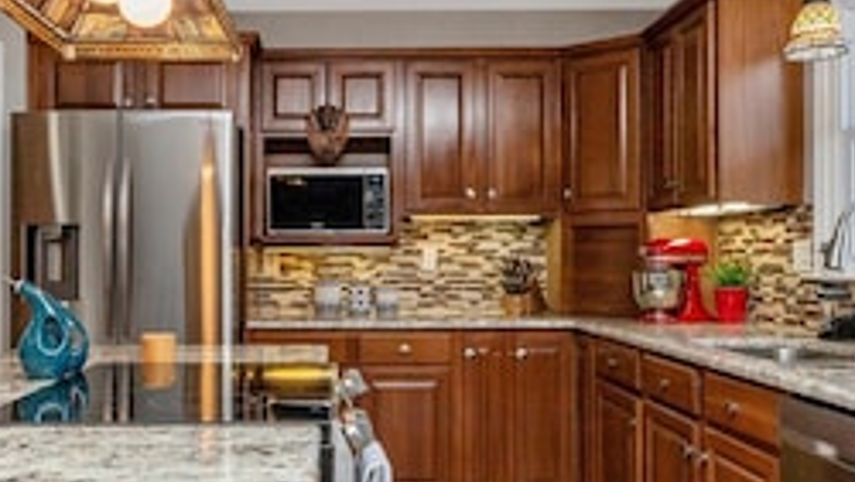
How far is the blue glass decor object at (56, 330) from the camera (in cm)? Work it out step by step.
Endpoints: (31, 281), (31, 380)
Real span ≈ 23.1 cm
Apparent span = 380 − 281 = 99 px
Focal length ≈ 940 px
Distance = focal length × real span / apparent span = 940 × 23.1 / 99 = 219.3 cm
